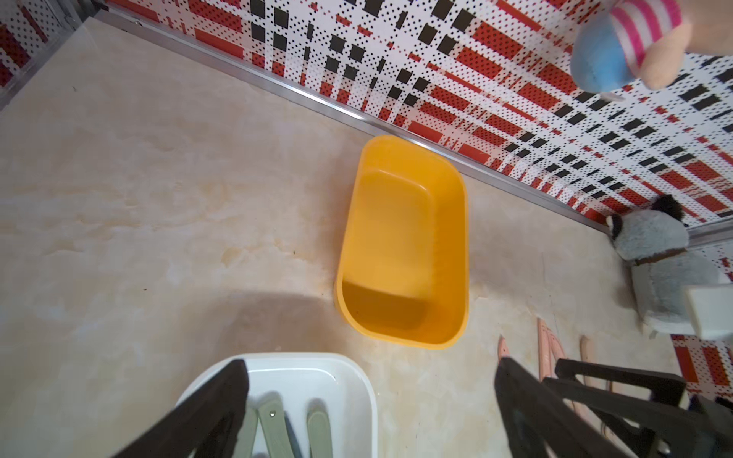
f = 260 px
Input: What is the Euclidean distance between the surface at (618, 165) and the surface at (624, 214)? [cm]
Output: About 16.6 cm
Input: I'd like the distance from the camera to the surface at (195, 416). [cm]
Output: About 7.0 cm
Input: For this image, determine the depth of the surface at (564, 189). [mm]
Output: About 582 mm
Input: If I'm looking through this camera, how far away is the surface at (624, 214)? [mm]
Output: About 594 mm
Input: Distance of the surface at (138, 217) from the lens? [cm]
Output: About 27.4 cm
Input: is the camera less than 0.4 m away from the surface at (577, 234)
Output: No
